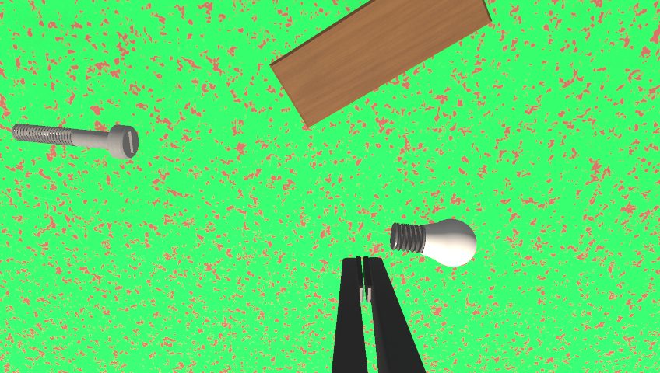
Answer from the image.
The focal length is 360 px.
[INFO] tool tip to the block (cm): 7.7
[INFO] the bulb left/right of gripper: right
[INFO] the bulb z distance from camera (cm): 16.7
[INFO] claw tip to the bolt distance (cm): 11.9
[INFO] side shift to align with the surface at x=263, y=70 (cm; count left as positive): 4.1
[INFO] the surface at x=263, y=70 depth from viewpoint (cm): 15.8
